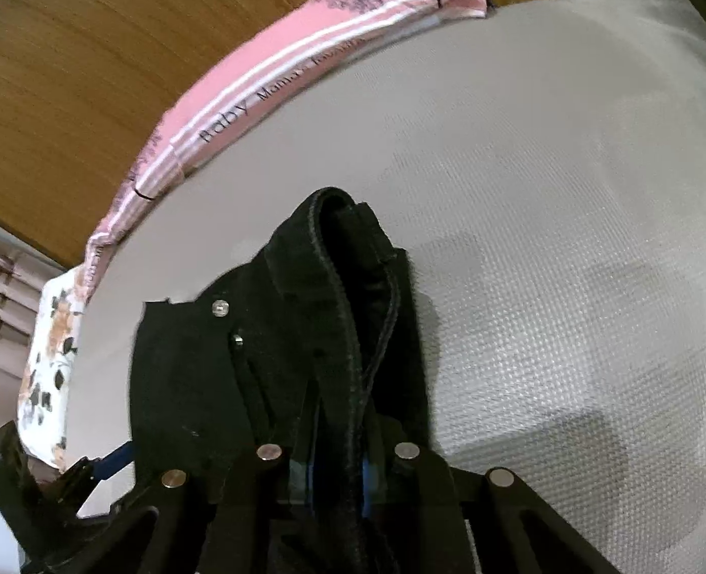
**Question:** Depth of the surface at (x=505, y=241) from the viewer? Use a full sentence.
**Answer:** Looking through the camera, the surface at (x=505, y=241) is about 15.5 centimetres away.

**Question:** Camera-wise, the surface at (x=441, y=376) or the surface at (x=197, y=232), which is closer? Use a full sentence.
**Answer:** Between the surface at (x=441, y=376) and the surface at (x=197, y=232), the lens is nearest to the surface at (x=441, y=376).

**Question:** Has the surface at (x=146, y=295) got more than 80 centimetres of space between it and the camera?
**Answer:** no

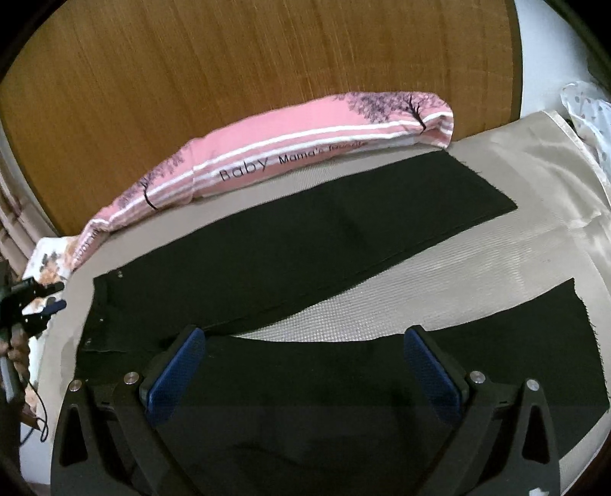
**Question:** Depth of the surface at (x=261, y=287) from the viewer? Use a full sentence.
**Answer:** Looking through the camera, the surface at (x=261, y=287) is about 27.0 centimetres away.

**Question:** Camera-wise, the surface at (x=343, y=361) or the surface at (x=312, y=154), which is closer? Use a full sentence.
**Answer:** Between the surface at (x=343, y=361) and the surface at (x=312, y=154), the lens is nearest to the surface at (x=343, y=361).

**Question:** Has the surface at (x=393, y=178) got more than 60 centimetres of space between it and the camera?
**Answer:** no

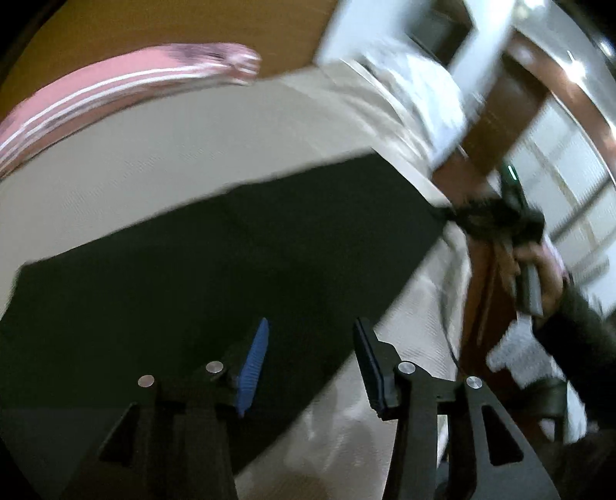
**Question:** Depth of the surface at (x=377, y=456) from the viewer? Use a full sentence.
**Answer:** Looking through the camera, the surface at (x=377, y=456) is about 14.1 centimetres away.

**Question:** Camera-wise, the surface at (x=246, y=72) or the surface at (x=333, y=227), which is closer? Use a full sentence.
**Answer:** Between the surface at (x=246, y=72) and the surface at (x=333, y=227), the lens is nearest to the surface at (x=333, y=227).

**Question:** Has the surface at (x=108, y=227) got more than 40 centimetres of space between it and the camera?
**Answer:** no

